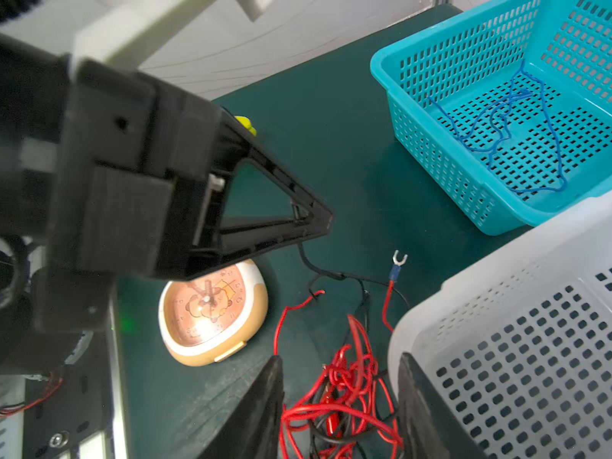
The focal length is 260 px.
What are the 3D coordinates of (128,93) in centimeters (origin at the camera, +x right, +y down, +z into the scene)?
(-3.9, -2.9, 6.3)

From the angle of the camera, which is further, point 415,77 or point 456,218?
point 415,77

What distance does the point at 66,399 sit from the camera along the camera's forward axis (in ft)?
0.941

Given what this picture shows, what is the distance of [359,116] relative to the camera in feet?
1.317

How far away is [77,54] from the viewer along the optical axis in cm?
7.6

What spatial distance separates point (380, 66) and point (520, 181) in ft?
0.742

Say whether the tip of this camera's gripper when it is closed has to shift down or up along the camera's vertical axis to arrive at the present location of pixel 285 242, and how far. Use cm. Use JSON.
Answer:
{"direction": "up", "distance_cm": 4.1}

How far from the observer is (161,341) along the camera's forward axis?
0.999 feet

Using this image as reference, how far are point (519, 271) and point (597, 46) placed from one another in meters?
0.399

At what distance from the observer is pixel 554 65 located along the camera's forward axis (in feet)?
1.169

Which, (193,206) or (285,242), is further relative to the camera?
(285,242)

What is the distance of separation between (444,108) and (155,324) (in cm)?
47.2

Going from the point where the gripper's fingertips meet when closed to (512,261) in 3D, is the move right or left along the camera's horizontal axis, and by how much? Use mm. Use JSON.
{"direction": "right", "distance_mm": 135}

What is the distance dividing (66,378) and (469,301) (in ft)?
1.247

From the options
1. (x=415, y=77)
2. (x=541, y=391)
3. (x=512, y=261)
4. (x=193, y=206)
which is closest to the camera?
(x=193, y=206)

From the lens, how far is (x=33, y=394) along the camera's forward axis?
28.2 centimetres

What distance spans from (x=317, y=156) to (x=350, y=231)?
0.127 metres

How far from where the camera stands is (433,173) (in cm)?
31.1

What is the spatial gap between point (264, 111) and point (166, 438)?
41.2cm

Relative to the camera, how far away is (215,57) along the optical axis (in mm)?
460

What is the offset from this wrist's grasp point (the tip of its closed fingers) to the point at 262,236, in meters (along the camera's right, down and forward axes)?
(-0.032, -0.044, 0.036)

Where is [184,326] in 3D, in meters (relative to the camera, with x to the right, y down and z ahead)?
(-0.117, 0.089, 0.276)

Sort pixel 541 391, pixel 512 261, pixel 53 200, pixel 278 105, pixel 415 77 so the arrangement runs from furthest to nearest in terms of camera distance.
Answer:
1. pixel 278 105
2. pixel 415 77
3. pixel 541 391
4. pixel 512 261
5. pixel 53 200

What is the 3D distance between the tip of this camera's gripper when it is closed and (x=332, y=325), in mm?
187

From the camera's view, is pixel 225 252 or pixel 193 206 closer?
pixel 193 206

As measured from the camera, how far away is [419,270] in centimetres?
28.1

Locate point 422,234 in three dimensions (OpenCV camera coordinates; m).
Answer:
(0.143, 0.006, 0.299)
